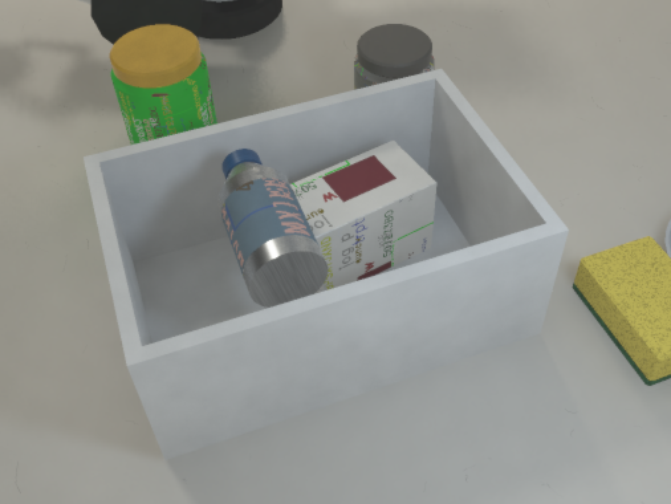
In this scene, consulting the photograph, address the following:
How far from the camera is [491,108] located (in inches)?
31.63

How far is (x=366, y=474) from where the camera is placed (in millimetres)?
544

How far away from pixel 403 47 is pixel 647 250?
0.276 meters

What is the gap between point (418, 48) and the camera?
2.298ft

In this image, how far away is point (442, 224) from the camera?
69.2 cm

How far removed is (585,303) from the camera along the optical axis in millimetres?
630

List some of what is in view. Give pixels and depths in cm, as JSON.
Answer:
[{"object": "box", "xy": [369, 212], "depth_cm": 59.5}, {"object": "bottle", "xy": [268, 232], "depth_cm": 51.3}, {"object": "sponge", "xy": [651, 311], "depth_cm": 58.1}]

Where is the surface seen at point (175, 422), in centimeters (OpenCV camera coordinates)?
(-10.7, 11.4, 52.5)

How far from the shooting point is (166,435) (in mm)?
533

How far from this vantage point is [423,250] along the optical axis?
2.198 ft

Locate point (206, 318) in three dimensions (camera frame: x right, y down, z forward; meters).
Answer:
(-0.104, 0.054, 0.632)

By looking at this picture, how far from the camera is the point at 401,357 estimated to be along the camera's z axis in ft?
1.863
